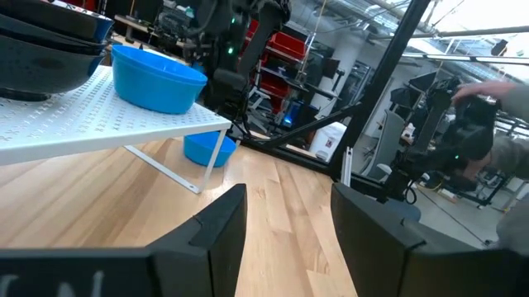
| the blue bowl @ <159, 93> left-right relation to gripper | Left. |
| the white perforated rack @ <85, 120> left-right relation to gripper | Left. |
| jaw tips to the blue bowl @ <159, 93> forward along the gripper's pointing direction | 23.2 centimeters. |
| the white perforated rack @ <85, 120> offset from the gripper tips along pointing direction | 13.2 centimeters. |
